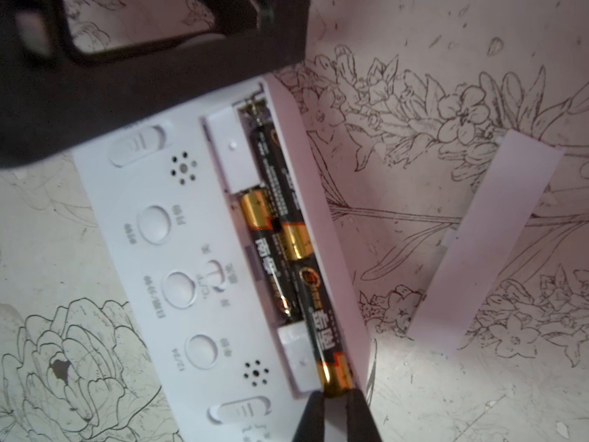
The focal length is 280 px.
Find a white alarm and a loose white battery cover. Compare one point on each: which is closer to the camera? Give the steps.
White alarm: at (147, 270), depth ≈ 10.1 cm
Loose white battery cover: at (487, 244), depth ≈ 12.5 cm
Comparison: 10.1 < 12.5
Closer: white alarm
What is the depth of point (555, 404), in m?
0.13
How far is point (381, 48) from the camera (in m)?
0.12
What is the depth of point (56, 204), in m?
0.16
